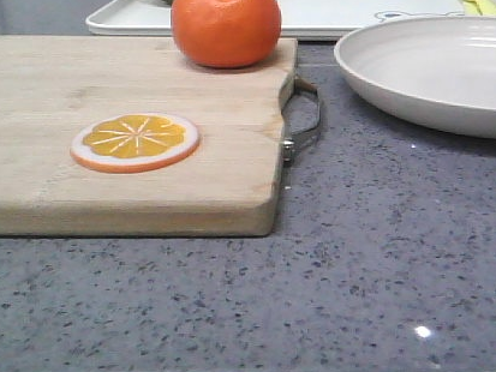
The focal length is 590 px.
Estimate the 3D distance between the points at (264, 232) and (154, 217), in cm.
4.4
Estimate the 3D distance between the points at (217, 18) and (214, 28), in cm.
0.6
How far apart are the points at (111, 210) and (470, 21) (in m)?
0.323
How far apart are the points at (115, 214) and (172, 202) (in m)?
0.023
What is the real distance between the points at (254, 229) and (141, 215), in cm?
4.4
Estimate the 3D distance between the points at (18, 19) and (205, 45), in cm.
55.5
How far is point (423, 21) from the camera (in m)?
0.456
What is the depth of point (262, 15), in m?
0.364
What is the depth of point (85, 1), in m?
0.766
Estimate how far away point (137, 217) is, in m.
0.232
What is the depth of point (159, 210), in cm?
23.0
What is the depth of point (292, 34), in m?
0.485
